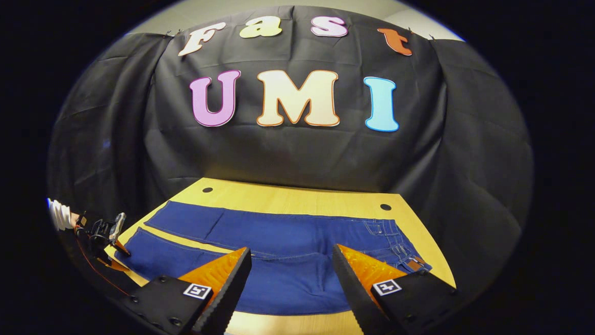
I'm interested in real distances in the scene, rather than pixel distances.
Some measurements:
Q1. I want to know how far pixel x=310, y=159 is from pixel x=402, y=235.
A1. 452 mm

Q2. What is the depth value of pixel x=402, y=235?
A2. 377 mm

Q3. Answer this for the image: pixel x=293, y=102 closer to the camera than pixel x=206, y=220? Return a boolean.
A3. false

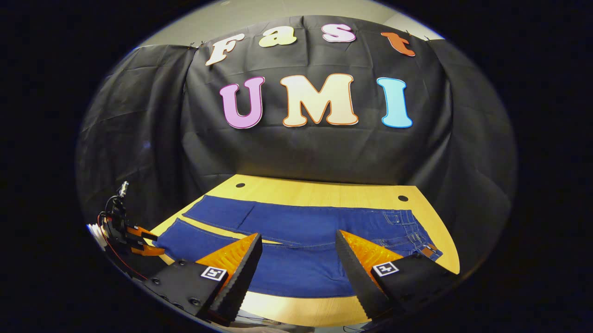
Q4. I want to know how far pixel x=387, y=199 is from pixel x=364, y=142.
A4. 279 mm

Q5. What is the depth value of pixel x=275, y=247?
A5. 350 mm

Q6. Answer this for the image: pixel x=218, y=118 closer to the camera than pixel x=387, y=199? Return a boolean.
A6. false

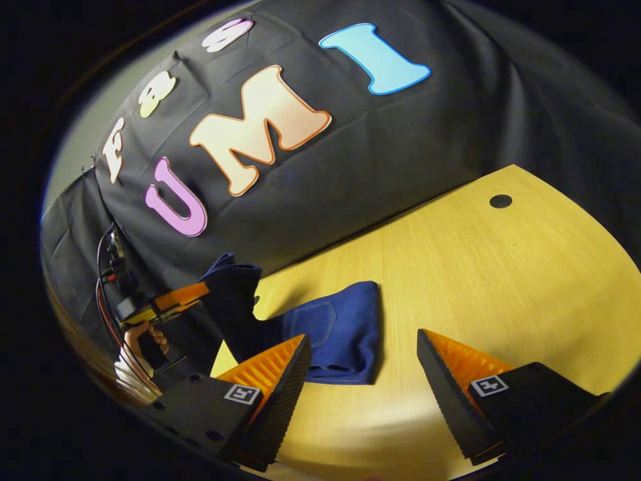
Q7. I want to know how far pixel x=238, y=178 is from pixel x=368, y=228.
A7. 434 mm

Q8. What is the depth value of pixel x=216, y=162?
A8. 556 mm

Q9. Answer this for the image: pixel x=326, y=111 closer to the camera than pixel x=368, y=228? Return a boolean.
A9. true

